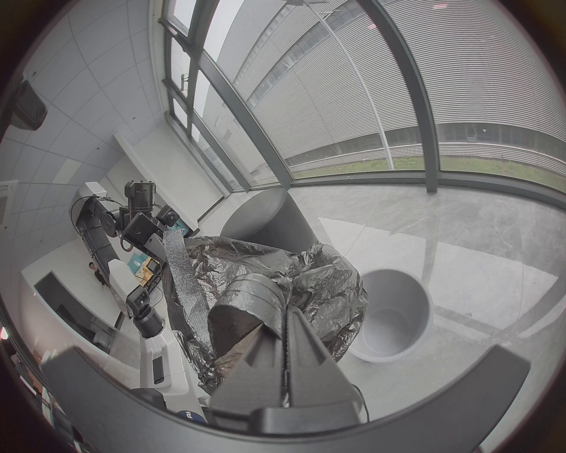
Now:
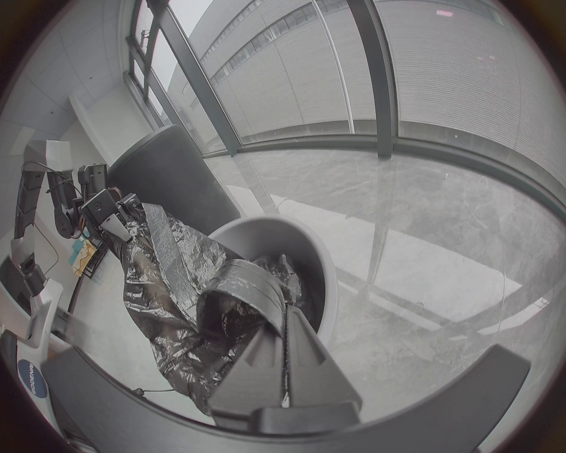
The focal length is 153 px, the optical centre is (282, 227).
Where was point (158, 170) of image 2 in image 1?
[287, 232]
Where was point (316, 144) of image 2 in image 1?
[370, 180]
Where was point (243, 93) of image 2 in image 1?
[296, 136]
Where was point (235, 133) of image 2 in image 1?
[286, 168]
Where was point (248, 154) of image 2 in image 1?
[303, 188]
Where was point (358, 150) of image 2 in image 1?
[409, 186]
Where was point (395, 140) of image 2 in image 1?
[439, 174]
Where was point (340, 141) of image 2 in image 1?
[392, 178]
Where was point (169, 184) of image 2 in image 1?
[293, 241]
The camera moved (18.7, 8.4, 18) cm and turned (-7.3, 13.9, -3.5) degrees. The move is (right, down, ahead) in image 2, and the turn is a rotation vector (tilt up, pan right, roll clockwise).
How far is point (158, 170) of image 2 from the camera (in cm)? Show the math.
Match in image 1: (287, 232)
Lens distortion: too large to triangulate
Depth by eye ≈ 27.7 cm
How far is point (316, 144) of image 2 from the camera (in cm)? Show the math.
Match in image 1: (370, 180)
Lens distortion: too large to triangulate
Depth by eye ≈ 84.2 cm
